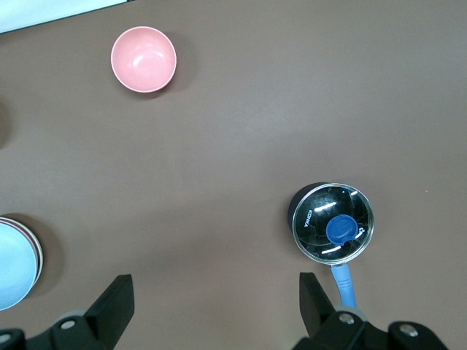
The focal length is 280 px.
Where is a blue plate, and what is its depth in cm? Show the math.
Location: (12, 265)
Edge pixels: (18, 230), (18, 302)
Apparent size = 302 - 230 = 72 px
Actual size ≈ 15.8 cm
Distance from the camera = focal length · actual size / apparent size = 280 · 15.8 / 72 = 61.4 cm
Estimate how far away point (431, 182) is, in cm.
66.4
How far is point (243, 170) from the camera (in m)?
0.66
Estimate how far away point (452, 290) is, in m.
0.69
